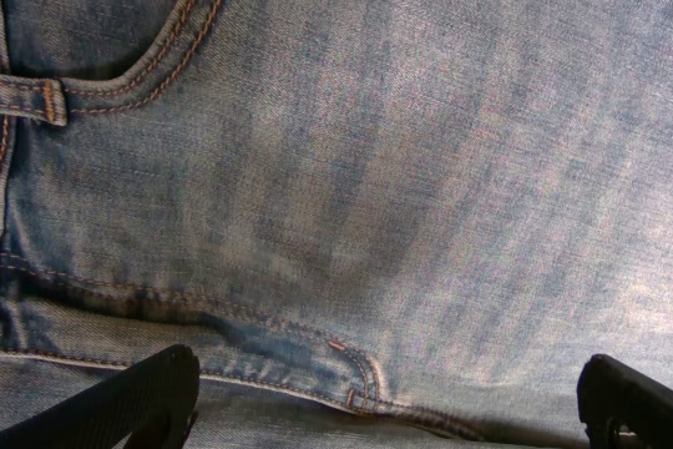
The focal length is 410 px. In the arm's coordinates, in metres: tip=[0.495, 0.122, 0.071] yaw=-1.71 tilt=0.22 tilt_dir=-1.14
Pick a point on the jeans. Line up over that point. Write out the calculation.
Jeans: at (408, 198)
Spot straight below the gripper: (357, 247)
Offset right in the image ≈ 0.020 m
Offset up in the image ≈ 0.020 m
Image right, in the arm's axes = (cos(yaw), sin(yaw)) = (cos(-1.71), sin(-1.71)) = (-0.139, -0.990)
Image up, in the arm's axes = (-sin(yaw), cos(yaw)) = (0.990, -0.139)
Move = offset right × image right + offset up × image up = 0.020 × (-0.139, -0.990) + 0.020 × (0.990, -0.139) = (0.017, -0.023) m
New position = tip + move = (0.495, 0.122) + (0.017, -0.023) = (0.512, 0.099) m
Length of the move = √(0.017² + (-0.023)²) = 0.029 m
Lined up already (within 0.02 m)? 0.029 ≥ 0.02, so no
